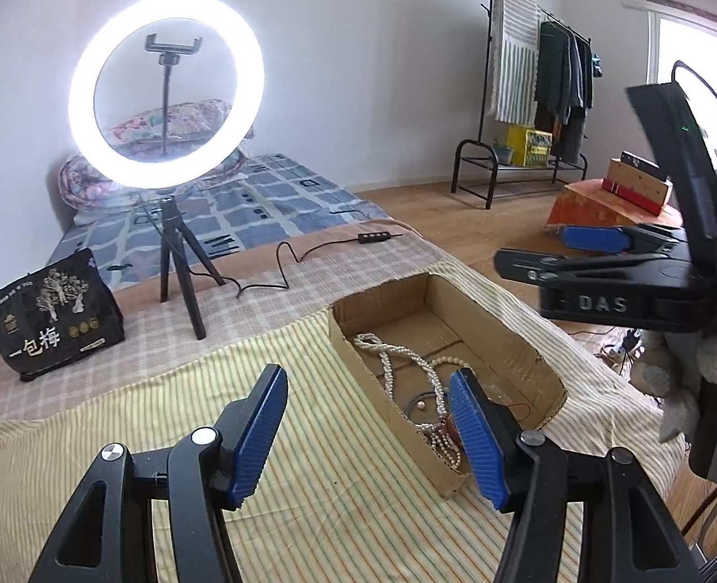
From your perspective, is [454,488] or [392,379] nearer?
[454,488]

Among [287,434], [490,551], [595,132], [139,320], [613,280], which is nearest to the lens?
[613,280]

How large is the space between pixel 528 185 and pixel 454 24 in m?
1.401

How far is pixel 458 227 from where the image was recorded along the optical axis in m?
1.569

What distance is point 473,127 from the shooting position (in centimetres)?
208.9

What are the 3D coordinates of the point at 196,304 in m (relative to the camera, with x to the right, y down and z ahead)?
(-0.236, 0.019, 0.437)

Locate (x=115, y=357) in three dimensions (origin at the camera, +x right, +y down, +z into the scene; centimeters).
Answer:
(-35.7, 9.7, 37.9)

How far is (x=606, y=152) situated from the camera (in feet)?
7.281

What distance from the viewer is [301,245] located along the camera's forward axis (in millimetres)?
655

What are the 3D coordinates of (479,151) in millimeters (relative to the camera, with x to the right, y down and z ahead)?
(804, -934, 1949)

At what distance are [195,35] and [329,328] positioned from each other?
1.326ft

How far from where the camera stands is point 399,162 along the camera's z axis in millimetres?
1983

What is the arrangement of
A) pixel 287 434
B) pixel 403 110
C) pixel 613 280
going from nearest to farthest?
pixel 613 280 < pixel 287 434 < pixel 403 110

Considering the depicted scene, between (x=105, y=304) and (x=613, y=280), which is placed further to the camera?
(x=105, y=304)

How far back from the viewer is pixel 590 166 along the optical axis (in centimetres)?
239.5

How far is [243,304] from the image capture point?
49.5 cm

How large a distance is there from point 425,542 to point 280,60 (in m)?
1.809

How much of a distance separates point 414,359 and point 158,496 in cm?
34.7

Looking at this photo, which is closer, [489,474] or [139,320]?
[489,474]

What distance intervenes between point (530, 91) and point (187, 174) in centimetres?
222.7

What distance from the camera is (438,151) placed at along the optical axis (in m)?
2.061

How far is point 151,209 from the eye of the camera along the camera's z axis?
0.910 metres

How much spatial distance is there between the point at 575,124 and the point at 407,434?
255.4cm
